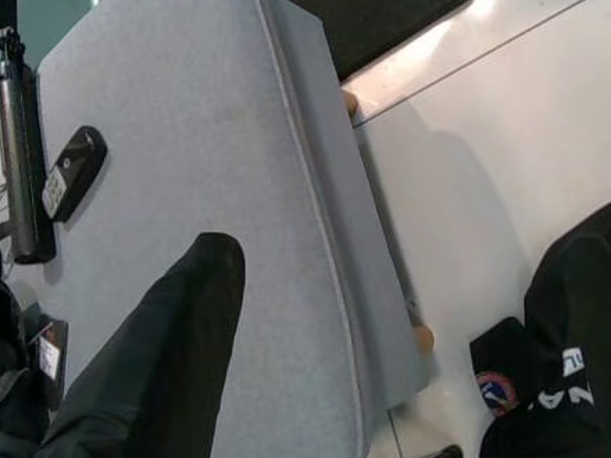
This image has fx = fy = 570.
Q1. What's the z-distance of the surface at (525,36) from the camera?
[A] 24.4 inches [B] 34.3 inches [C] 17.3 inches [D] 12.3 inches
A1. A

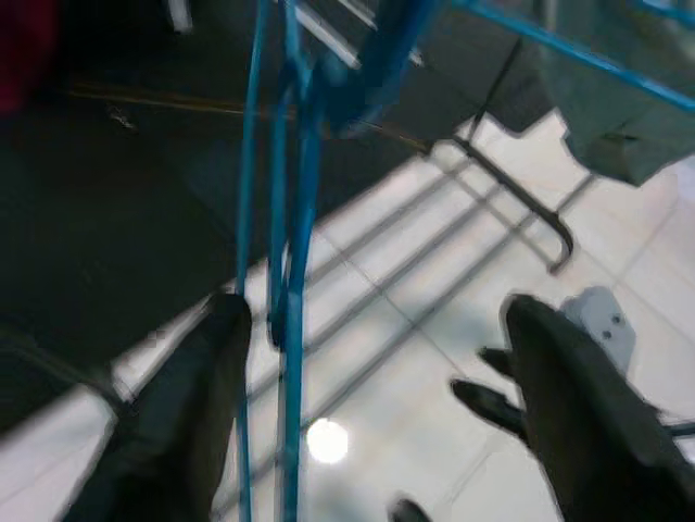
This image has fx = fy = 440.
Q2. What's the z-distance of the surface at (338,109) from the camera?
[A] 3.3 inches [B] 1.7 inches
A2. A

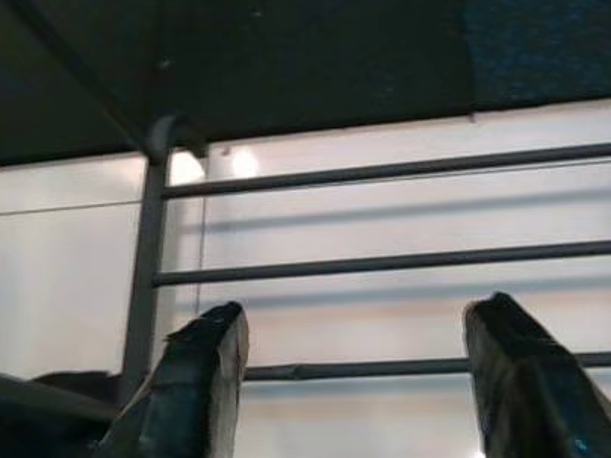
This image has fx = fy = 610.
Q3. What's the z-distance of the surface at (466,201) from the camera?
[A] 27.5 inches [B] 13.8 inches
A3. A

